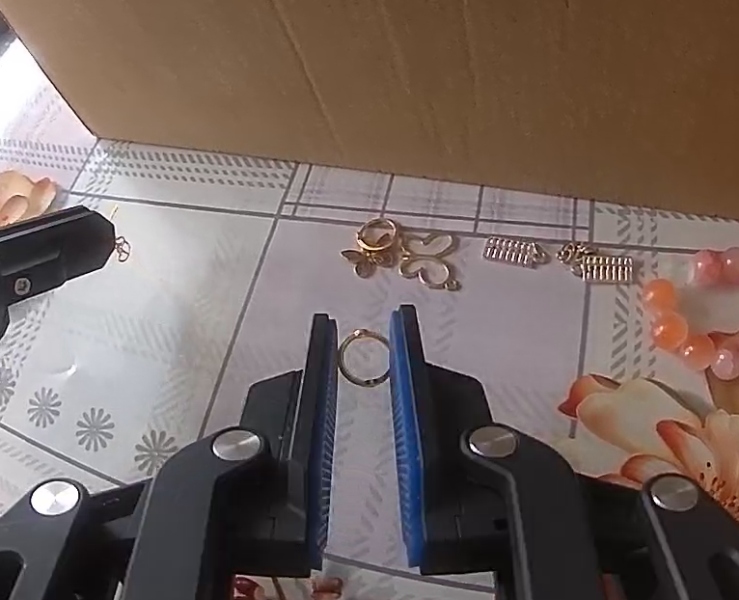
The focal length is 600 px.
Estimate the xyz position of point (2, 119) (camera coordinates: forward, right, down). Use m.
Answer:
(0.256, -0.192, -0.086)

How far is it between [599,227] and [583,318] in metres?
0.030

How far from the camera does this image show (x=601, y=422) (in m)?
0.144

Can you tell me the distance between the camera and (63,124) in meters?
0.245

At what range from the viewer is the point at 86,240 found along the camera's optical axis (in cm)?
16.2

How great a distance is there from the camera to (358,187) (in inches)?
7.60

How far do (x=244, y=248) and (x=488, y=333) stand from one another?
84 mm

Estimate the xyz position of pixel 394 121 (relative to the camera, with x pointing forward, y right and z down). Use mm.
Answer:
(163, 7, -51)

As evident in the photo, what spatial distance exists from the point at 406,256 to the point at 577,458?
78mm

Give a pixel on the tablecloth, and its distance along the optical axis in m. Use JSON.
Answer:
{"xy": [192, 321], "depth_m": 0.184}

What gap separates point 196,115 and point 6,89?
0.553ft

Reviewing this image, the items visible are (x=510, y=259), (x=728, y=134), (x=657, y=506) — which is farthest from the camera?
(x=510, y=259)

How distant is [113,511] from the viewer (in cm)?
7.6

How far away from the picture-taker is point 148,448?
16.8 centimetres

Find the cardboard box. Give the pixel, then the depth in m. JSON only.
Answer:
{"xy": [489, 13], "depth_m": 0.114}

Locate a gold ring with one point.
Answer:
(362, 355)

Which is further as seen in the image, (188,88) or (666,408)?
(188,88)

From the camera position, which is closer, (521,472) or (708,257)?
(521,472)

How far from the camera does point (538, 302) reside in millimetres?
162

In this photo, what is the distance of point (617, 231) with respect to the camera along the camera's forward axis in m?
0.165
